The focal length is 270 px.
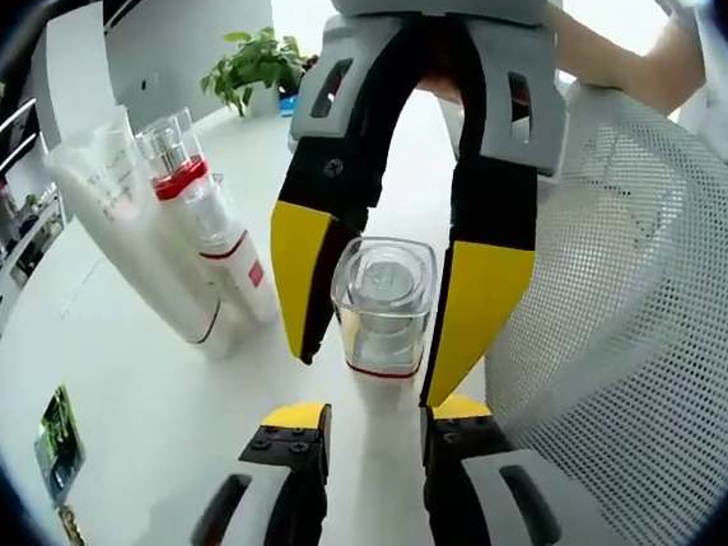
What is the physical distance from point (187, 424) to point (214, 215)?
153mm

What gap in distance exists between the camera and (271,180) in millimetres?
384

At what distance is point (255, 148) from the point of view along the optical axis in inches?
19.98

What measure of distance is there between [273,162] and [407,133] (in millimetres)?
271

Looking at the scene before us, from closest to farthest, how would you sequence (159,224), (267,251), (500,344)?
(159,224) < (500,344) < (267,251)

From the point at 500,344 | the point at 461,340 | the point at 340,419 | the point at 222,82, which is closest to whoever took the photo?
the point at 461,340

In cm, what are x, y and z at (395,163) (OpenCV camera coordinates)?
(4.7, -16.6, 38.6)

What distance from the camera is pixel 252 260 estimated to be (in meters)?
0.166

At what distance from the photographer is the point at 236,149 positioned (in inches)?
20.64

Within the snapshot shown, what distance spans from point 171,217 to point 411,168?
328mm

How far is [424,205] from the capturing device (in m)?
0.304

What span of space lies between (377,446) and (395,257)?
132 millimetres

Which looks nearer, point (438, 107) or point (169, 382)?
point (169, 382)

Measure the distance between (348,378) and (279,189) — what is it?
288 mm

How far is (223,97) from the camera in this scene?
27.35 inches

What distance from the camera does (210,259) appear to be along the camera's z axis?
14.6 cm

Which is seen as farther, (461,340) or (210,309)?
(210,309)

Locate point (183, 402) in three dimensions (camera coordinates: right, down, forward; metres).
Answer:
(-0.141, 0.101, 0.158)

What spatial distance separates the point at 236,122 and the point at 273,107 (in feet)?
0.459

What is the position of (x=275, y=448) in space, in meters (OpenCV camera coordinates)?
(-0.029, 0.057, 0.071)

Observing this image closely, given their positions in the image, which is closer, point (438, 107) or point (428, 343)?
point (428, 343)

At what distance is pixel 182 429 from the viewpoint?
14.3 centimetres

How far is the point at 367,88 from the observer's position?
70 mm
